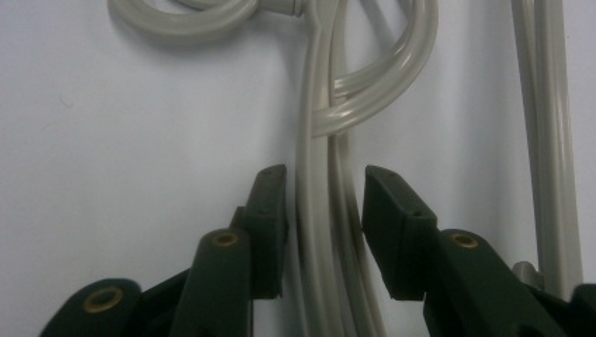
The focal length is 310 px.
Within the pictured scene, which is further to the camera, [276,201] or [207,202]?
[207,202]

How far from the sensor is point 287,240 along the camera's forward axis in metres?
0.089

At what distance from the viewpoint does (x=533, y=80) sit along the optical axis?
140 millimetres

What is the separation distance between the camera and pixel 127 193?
0.104 m

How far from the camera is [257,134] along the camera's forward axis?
12.0 centimetres

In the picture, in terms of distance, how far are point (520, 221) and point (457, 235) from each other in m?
0.082

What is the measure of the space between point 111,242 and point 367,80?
0.109 metres

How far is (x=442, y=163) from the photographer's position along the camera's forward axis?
0.129m

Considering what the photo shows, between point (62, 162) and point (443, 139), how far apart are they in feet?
0.485

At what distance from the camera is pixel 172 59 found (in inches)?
4.90

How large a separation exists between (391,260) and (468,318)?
0.95 inches

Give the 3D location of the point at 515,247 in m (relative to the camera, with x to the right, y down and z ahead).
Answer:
(0.087, 0.032, 0.121)

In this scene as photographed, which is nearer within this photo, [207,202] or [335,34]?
[207,202]

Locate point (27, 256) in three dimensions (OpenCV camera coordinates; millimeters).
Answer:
(-82, 27, 93)

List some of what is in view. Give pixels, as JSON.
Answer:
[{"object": "hanger bars", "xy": [318, 141]}]

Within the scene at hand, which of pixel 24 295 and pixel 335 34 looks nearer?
pixel 24 295

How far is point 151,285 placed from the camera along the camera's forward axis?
9.6 centimetres

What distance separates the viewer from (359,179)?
119 mm
